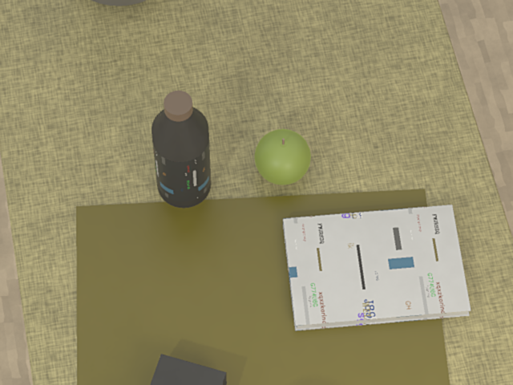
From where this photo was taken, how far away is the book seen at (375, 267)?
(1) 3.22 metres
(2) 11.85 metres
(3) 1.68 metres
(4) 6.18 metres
(3)
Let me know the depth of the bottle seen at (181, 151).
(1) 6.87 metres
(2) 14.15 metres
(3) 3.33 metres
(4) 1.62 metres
(4)
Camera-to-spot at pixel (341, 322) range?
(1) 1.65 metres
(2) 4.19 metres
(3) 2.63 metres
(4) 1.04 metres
(1)
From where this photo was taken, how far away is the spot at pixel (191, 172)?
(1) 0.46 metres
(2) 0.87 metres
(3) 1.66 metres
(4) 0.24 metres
(3)
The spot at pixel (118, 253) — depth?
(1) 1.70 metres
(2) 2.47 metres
(1)
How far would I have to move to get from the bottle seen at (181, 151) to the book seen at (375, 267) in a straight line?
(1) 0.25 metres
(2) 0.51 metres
(1)
